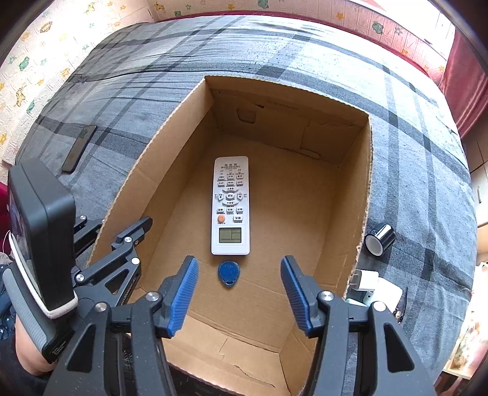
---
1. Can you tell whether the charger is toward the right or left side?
Right
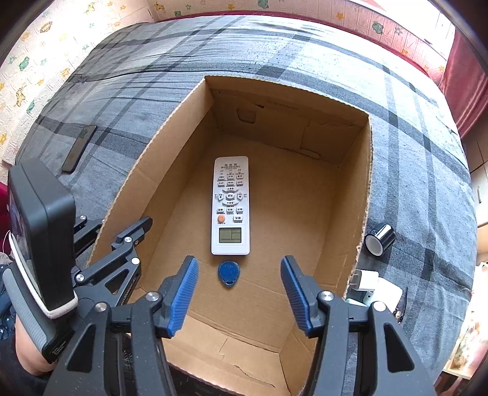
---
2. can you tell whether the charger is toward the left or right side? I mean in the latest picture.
Right
